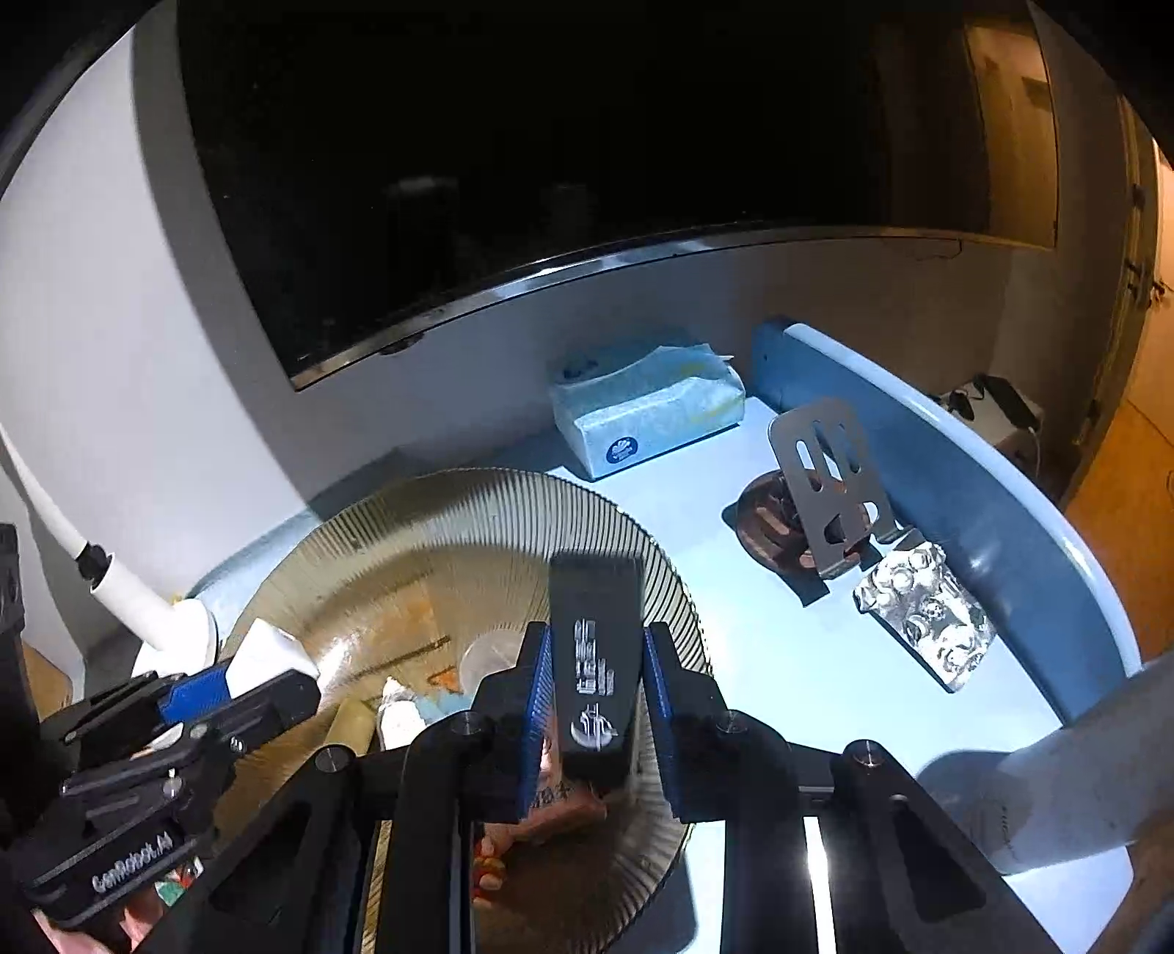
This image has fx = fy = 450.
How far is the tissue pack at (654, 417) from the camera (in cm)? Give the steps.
Real size ≈ 7.2 cm
Endpoints: (633, 362), (668, 452)
Size in pixels = sqrt((668 - 633)^2 + (452 - 362)^2) = 97 px
Depth = focal length * real size / size in pixels = 450 * 7.2 / 97 = 33.4 cm
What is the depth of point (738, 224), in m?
0.21
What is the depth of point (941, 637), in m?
0.20
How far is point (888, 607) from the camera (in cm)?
21.8
